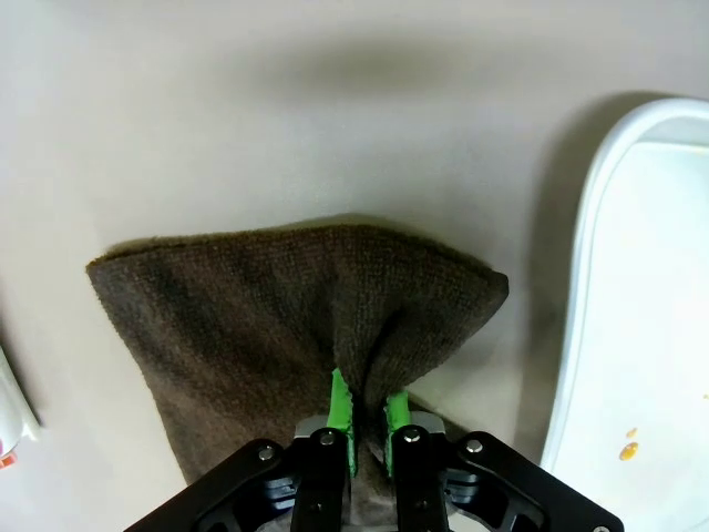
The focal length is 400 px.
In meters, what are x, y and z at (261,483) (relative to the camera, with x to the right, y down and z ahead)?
(-0.021, 0.048, 0.083)

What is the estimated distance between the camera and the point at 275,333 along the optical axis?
141mm

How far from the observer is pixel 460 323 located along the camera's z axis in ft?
0.426

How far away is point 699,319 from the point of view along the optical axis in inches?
5.71

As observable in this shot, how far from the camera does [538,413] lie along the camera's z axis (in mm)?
166

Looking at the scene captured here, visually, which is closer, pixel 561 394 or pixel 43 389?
pixel 561 394

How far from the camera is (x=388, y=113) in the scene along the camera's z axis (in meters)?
0.126

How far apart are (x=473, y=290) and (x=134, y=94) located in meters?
0.141

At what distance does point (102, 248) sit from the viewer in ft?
0.478

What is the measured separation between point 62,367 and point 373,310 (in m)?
0.170

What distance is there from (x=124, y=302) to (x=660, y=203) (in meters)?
0.219

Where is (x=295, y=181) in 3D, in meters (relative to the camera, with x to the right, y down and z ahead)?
(-0.020, -0.032, 0.135)

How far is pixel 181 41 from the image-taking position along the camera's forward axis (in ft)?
0.386

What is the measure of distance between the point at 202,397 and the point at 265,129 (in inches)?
4.18

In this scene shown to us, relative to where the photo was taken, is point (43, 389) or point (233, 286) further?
point (43, 389)

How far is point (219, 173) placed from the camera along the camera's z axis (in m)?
0.135

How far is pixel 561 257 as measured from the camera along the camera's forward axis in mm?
140

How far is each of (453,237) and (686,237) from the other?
10.9 cm

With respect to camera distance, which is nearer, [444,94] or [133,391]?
[444,94]

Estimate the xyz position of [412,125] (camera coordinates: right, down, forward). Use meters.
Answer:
(0.019, -0.049, 0.127)

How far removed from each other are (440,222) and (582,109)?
6.9 cm

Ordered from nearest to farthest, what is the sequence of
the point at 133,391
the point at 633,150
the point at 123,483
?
the point at 633,150
the point at 133,391
the point at 123,483

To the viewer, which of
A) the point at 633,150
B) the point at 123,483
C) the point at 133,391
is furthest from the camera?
the point at 123,483
